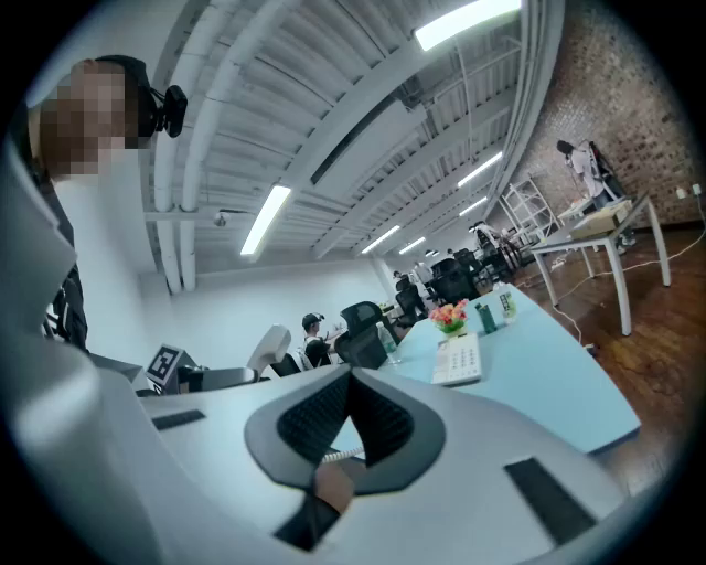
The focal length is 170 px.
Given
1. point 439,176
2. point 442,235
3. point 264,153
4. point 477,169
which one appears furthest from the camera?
point 442,235

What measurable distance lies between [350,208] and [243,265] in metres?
2.40

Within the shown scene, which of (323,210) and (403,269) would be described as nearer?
(323,210)

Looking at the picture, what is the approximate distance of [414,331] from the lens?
3.797 feet

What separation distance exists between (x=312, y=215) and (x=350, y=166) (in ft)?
4.55

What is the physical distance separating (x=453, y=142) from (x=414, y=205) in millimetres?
2177

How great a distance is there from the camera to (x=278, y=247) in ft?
11.19

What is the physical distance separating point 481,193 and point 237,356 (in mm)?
7237

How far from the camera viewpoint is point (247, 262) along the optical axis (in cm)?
284.8

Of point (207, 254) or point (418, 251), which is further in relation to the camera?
point (418, 251)

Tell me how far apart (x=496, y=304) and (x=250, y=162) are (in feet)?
8.52

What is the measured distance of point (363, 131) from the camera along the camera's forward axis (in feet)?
4.71

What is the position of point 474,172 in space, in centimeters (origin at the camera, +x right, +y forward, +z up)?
(260.9, 271.7, 232.1)

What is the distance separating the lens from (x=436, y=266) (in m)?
1.63

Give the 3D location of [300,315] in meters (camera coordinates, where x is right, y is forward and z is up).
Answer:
(-1.012, 3.125, -0.658)

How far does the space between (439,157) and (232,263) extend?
13.420ft

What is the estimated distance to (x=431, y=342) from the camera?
809mm

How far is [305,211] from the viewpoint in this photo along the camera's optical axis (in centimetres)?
277.4

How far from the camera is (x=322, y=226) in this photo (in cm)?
349.2

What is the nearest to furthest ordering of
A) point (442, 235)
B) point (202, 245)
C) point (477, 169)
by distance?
point (202, 245)
point (477, 169)
point (442, 235)

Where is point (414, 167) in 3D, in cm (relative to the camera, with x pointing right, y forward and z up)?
(107.3, 248.6, 199.3)

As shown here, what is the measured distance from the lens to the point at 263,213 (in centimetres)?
156.1

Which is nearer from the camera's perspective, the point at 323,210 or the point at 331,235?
the point at 323,210
